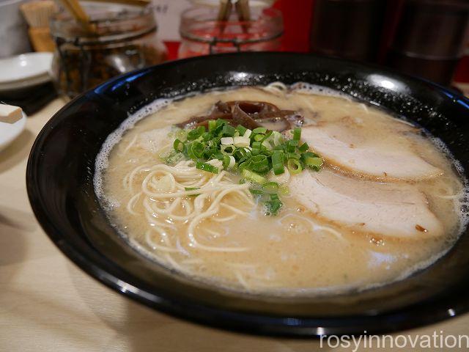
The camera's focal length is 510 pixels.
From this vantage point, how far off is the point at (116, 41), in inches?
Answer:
14.9 in
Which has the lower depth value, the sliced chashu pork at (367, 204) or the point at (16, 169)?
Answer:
the sliced chashu pork at (367, 204)
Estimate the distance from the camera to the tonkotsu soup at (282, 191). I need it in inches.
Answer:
10.2 in
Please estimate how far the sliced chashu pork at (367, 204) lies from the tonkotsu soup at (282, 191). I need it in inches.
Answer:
1.7 in
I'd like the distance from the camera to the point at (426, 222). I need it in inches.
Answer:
9.4 in
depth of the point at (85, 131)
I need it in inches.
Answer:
10.4 in
